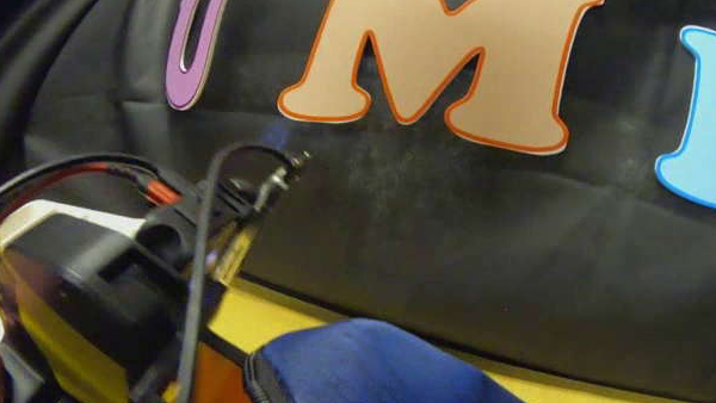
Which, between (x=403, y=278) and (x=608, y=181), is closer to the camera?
(x=608, y=181)

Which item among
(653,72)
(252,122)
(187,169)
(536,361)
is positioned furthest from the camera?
(187,169)

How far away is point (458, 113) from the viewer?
43.7 centimetres

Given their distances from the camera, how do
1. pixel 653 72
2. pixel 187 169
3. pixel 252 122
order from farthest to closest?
pixel 187 169
pixel 252 122
pixel 653 72

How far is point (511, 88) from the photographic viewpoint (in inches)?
16.26

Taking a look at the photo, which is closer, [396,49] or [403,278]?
[396,49]

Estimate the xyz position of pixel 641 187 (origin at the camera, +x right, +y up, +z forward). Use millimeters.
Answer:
(326, 36, 364)

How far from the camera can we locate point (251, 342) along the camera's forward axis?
1.504ft

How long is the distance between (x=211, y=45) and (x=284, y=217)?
0.359 meters

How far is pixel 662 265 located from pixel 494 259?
0.219 meters

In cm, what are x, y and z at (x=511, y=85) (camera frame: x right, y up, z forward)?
(16.6, 16.4, 41.2)

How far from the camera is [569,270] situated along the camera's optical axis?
1.320 ft

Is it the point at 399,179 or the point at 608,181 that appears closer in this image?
the point at 608,181

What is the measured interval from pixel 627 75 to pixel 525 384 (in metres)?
0.481

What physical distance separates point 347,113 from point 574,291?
1.245 feet

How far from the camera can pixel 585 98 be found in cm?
38.6

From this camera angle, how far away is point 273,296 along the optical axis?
619 millimetres

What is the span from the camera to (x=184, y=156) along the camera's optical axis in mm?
600

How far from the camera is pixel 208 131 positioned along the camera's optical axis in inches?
22.47

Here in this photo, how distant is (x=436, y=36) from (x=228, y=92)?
1.017ft

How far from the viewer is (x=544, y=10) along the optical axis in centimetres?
38.0

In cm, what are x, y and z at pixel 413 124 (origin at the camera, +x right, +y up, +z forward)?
(6.2, 10.7, 45.8)

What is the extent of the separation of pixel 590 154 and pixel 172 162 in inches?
24.95
